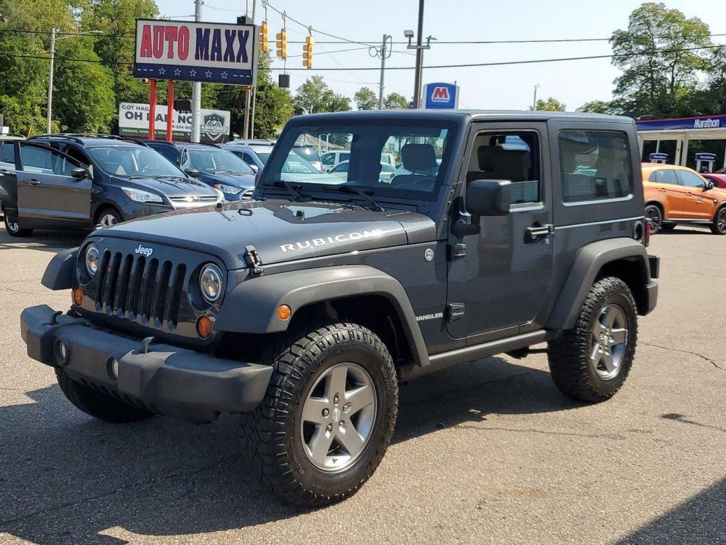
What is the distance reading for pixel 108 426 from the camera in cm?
476

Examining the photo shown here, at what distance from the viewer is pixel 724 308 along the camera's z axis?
9.73 m

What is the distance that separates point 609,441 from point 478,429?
780mm

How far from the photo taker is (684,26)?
74250 millimetres

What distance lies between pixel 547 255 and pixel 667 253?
11.5 m

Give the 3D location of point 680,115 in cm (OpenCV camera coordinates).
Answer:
(2707, -1338, 6900)

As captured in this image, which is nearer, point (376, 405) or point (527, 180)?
point (376, 405)

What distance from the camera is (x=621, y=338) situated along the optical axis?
18.5 feet

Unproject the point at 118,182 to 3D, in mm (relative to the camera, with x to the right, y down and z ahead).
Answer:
(-3576, -1317, 11859)

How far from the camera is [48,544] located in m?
3.34

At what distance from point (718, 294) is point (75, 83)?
227 feet

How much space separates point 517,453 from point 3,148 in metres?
13.4

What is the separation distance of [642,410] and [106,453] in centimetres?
347

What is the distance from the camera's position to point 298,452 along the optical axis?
3607 millimetres

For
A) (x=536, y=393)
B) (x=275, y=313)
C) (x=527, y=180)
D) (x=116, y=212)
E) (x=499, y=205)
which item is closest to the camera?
(x=275, y=313)

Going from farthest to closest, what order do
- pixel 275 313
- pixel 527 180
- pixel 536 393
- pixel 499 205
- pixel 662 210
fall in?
1. pixel 662 210
2. pixel 536 393
3. pixel 527 180
4. pixel 499 205
5. pixel 275 313

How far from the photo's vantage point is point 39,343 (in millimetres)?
3977

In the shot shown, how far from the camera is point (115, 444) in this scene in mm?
4500

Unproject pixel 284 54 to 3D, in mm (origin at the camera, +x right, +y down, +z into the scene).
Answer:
(-2926, -8087, 30047)

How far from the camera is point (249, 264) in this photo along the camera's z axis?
3553mm

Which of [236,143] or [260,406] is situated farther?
[236,143]

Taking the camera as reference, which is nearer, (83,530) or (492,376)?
(83,530)

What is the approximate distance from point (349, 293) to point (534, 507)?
1372 millimetres
